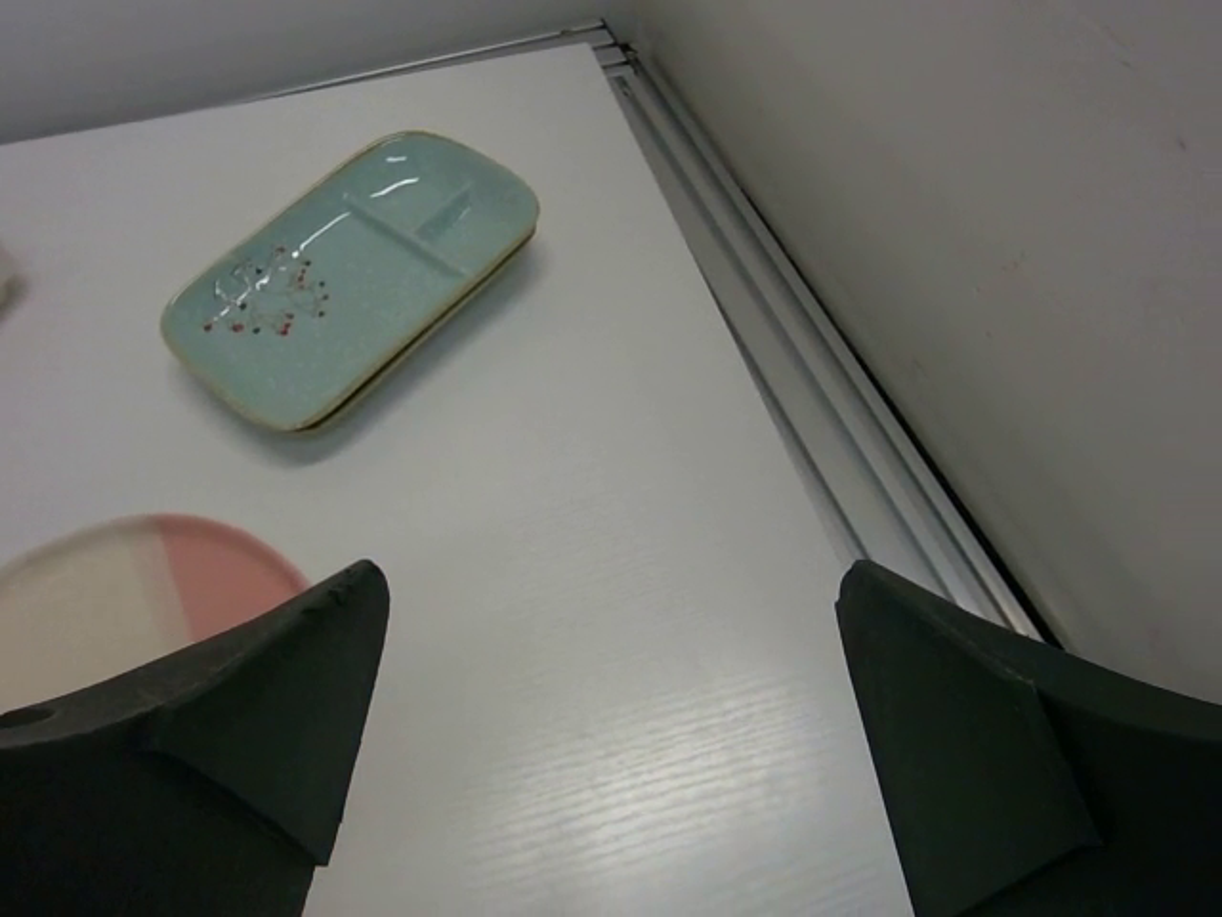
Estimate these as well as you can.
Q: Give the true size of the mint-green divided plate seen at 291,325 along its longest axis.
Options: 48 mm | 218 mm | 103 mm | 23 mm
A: 218 mm
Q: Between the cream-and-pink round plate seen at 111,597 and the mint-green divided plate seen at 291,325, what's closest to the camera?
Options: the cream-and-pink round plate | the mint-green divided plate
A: the cream-and-pink round plate
